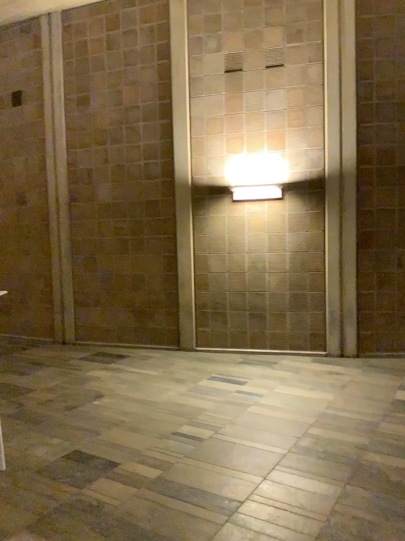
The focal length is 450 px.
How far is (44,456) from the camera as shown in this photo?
3090mm

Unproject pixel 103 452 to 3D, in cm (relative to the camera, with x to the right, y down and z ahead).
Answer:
(-69, 131, 314)

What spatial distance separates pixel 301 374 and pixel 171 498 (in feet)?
8.31

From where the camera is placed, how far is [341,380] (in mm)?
4508

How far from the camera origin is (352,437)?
10.8 ft

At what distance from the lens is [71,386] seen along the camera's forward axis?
4516 mm

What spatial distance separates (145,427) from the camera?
3545 mm

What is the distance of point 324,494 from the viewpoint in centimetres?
256

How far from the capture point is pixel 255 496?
100 inches

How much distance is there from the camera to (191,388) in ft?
14.6

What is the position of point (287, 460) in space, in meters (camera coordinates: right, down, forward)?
(0.56, 1.29, 2.96)

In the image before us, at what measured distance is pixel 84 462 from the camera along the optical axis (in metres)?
3.00

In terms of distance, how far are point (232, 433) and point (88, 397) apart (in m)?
1.53

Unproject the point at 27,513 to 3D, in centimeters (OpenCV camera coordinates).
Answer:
(-95, 136, 245)
